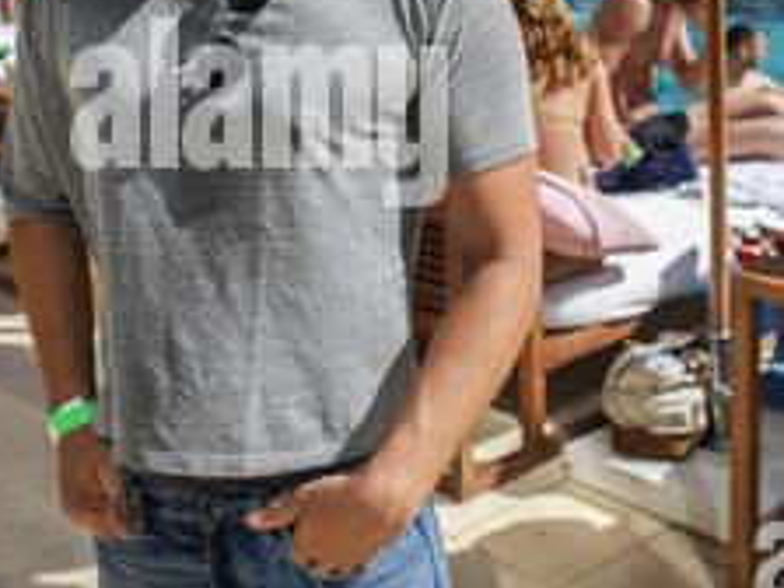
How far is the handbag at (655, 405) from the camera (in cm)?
349.2
